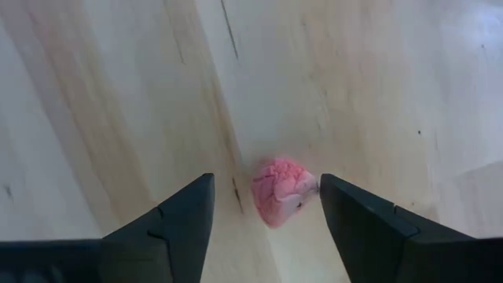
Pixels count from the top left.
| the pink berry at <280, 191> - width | 1.1 inches |
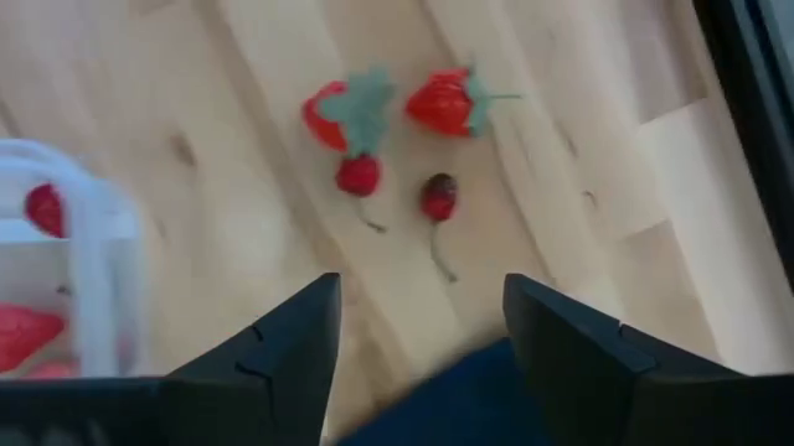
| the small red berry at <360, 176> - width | 0.8 inches |
